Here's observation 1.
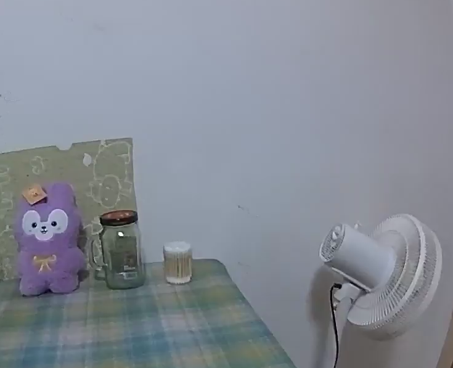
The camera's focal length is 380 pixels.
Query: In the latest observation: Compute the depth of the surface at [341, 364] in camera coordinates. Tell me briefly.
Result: Maybe 41.8 in.
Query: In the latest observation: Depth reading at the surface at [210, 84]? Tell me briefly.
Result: The depth is 32.1 in.
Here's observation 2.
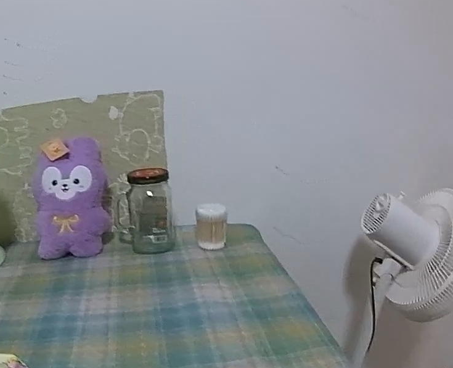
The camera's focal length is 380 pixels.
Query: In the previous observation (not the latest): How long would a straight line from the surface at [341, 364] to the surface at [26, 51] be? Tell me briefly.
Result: Straight line: 47.3 in.
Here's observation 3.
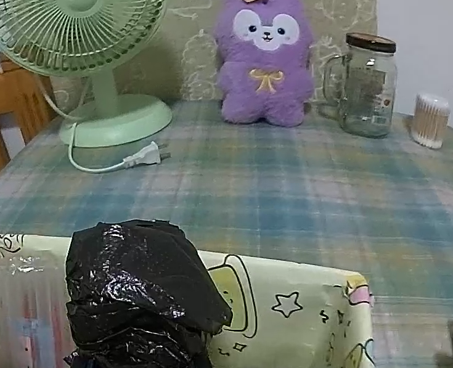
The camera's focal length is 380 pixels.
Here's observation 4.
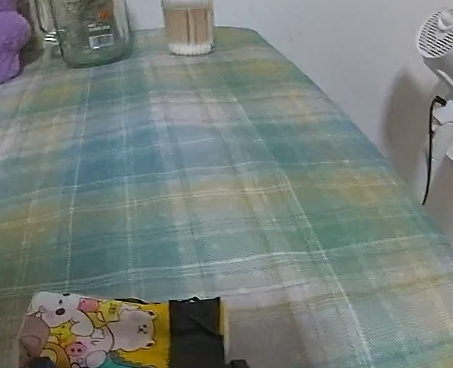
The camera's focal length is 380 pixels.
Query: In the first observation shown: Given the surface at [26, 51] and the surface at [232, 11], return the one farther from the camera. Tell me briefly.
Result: That would be the surface at [232, 11].
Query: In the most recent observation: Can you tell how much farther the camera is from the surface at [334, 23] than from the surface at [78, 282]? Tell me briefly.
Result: 15.4 in.
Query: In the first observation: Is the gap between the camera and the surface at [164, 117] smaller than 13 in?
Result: No
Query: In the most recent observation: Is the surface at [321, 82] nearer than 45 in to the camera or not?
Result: Yes
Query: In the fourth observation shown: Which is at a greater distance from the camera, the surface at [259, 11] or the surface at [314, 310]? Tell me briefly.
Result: The surface at [259, 11] is more distant.
